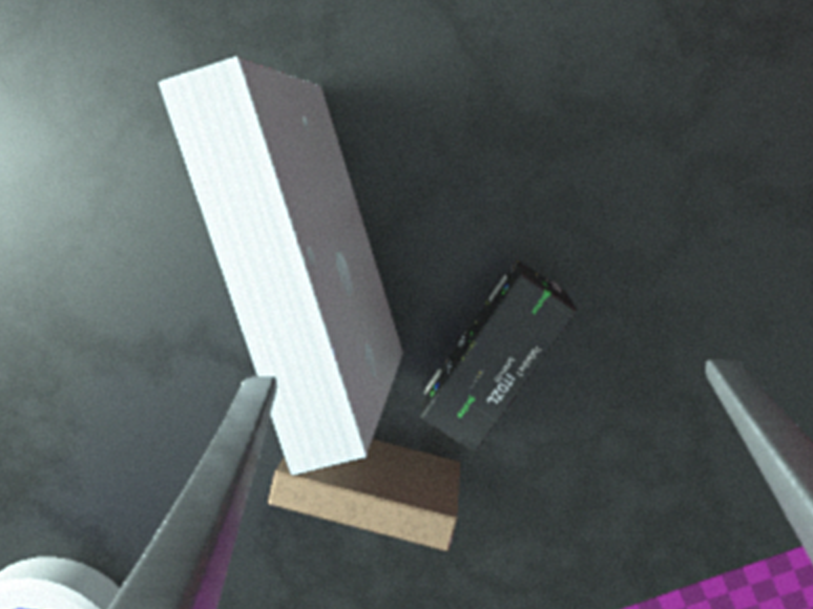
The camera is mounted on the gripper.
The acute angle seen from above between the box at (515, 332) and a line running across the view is 57 degrees.
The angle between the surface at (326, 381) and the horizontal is 0 degrees.
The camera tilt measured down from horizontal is 75 degrees.
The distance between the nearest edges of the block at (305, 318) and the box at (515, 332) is 1.7 cm.
